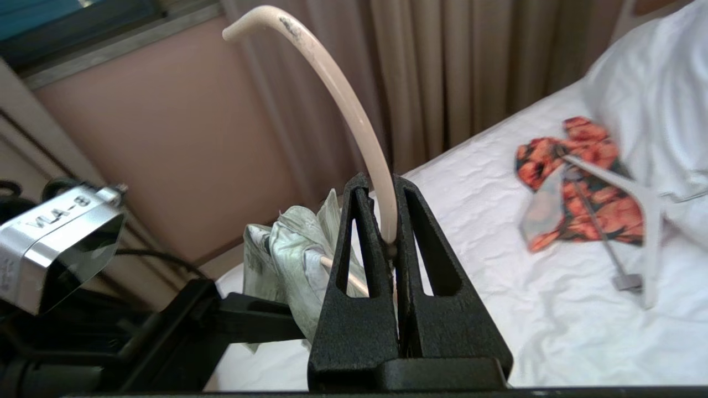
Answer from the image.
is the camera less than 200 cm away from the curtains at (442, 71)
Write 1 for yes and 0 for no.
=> 1
